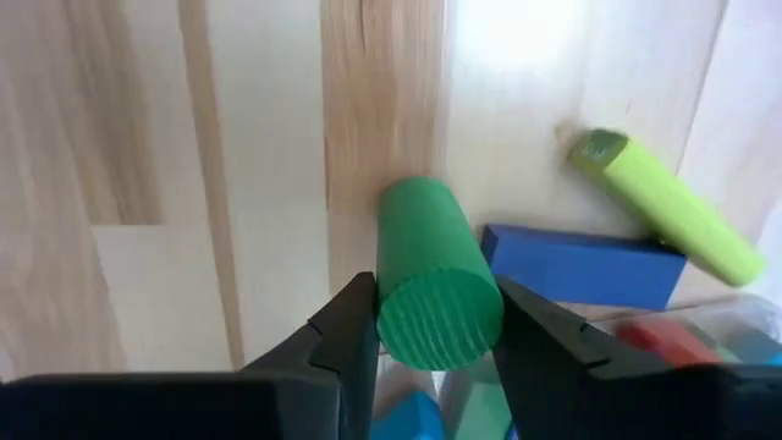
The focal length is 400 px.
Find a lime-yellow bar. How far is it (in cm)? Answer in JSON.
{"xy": [666, 209], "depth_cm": 12.8}
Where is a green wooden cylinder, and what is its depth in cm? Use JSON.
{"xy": [430, 271], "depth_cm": 8.5}
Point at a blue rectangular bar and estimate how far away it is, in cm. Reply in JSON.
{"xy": [584, 265], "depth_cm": 14.4}
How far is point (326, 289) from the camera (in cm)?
15.9
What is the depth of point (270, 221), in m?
0.147
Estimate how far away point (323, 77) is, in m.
0.130
